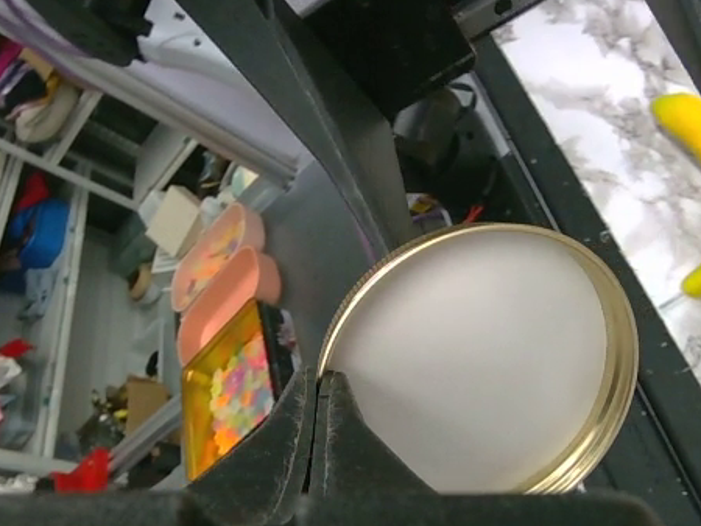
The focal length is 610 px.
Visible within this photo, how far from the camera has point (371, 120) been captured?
205 millimetres

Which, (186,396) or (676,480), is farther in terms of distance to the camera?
(186,396)

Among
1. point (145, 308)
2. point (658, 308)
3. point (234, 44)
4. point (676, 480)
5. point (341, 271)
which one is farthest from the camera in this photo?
point (145, 308)

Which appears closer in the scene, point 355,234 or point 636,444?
point 636,444

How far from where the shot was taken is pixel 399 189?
0.648 feet

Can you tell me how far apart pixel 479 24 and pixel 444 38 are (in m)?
0.015

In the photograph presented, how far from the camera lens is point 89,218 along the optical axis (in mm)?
2779

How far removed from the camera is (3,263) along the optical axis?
7.762 feet

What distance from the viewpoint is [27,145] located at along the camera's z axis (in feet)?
7.899

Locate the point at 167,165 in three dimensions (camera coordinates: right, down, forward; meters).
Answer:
(-0.731, -0.386, 2.461)

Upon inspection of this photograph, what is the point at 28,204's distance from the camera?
241.8cm

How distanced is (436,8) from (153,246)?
8.687ft

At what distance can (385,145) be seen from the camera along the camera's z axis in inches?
8.09

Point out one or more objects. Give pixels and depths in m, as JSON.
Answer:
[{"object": "round gold lid", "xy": [485, 361], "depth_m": 0.153}]

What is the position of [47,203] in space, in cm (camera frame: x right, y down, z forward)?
(-121.9, -24.0, 245.8)

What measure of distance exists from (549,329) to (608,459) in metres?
0.315

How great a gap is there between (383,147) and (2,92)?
7.840 ft

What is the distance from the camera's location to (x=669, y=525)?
0.371 m
